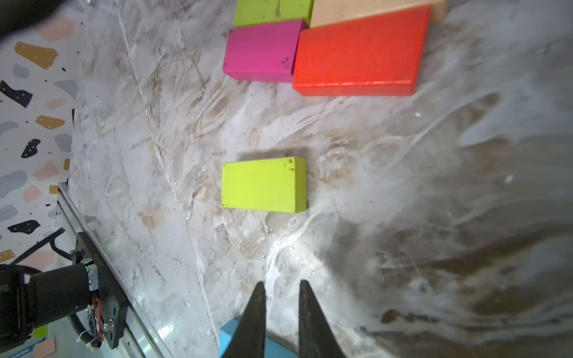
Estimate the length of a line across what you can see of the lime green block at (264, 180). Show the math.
Real span ≈ 2.9 cm
Edge pixels: (264, 160), (264, 210)
Apparent span = 210 − 160 = 50 px
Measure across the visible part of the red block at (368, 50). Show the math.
Real span ≈ 5.8 cm
Edge pixels: (297, 51), (422, 50)
Apparent span = √((422 − 297)² + (51 − 50)²) = 125 px
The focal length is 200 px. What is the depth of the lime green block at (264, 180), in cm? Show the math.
Distance from the camera = focal length × real span ÷ apparent span = 200 × 2.9 ÷ 50 = 11.6 cm
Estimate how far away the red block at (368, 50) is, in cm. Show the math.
Distance from the camera = focal length × real span ÷ apparent span = 200 × 5.8 ÷ 125 = 9.3 cm
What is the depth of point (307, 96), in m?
0.124
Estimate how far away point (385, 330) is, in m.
0.099
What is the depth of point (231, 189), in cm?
14.0
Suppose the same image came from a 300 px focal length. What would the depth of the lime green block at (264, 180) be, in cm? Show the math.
Distance from the camera = focal length × real span ÷ apparent span = 300 × 2.9 ÷ 50 = 17.4 cm
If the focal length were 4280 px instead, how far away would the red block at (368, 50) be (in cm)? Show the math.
Distance from the camera = focal length × real span ÷ apparent span = 4280 × 5.8 ÷ 125 = 198.6 cm
